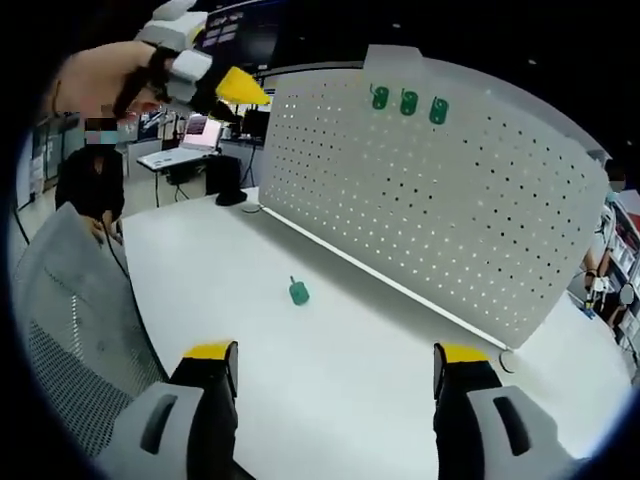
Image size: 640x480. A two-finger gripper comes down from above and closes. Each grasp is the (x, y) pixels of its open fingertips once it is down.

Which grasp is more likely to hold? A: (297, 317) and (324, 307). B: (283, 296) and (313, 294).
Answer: B

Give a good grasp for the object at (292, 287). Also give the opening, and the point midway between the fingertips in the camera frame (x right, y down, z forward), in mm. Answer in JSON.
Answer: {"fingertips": [[280, 296], [315, 293]], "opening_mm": 55, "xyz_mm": [-52, 74, 310]}

